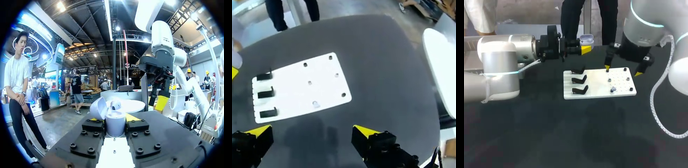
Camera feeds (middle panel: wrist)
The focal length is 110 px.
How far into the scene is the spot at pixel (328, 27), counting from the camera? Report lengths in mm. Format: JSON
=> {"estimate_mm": 381}
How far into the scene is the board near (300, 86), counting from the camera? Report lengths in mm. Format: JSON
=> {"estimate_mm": 292}
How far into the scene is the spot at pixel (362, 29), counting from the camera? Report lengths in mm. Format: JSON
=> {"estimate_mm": 393}
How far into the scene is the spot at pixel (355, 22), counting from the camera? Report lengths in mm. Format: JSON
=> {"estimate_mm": 405}
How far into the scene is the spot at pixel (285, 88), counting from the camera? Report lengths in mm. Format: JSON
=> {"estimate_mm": 285}
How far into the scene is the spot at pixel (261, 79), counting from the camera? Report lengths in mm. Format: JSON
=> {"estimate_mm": 267}
